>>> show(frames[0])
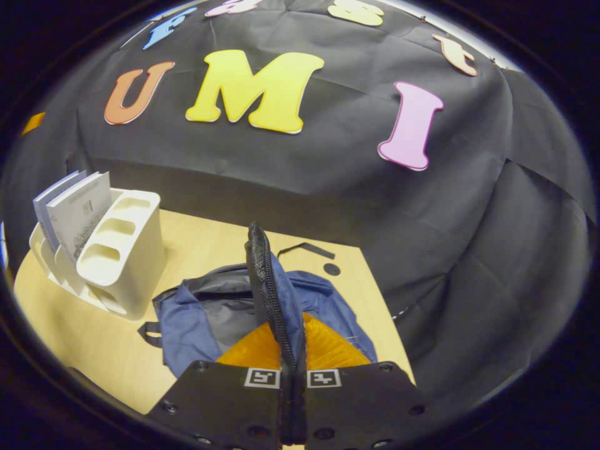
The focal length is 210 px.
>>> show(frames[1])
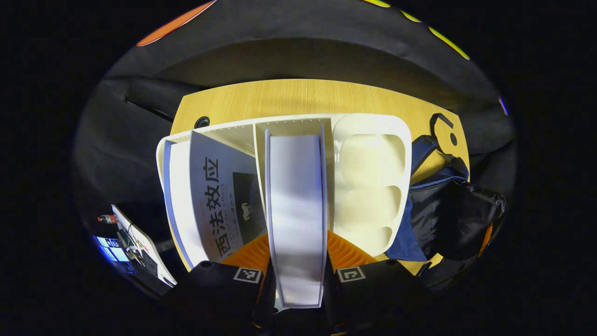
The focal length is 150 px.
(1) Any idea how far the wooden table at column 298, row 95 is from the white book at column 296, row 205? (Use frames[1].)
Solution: It comes to 32.8 centimeters.
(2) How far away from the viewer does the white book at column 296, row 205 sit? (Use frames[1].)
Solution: It's roughly 9.8 centimeters from the lens.
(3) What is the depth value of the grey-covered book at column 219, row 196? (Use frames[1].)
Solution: 11.5 centimeters from the camera.
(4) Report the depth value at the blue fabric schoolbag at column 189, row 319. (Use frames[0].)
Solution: Depth: 29.2 centimeters.
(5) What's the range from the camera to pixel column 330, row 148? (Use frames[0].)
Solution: About 52.0 centimeters from the camera.
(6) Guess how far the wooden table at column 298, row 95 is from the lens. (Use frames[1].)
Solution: Roughly 32.6 centimeters from the viewpoint.
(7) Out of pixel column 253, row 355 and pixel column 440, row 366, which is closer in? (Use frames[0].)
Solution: pixel column 253, row 355
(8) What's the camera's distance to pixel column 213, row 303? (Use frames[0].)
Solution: The depth is 34.6 centimeters.
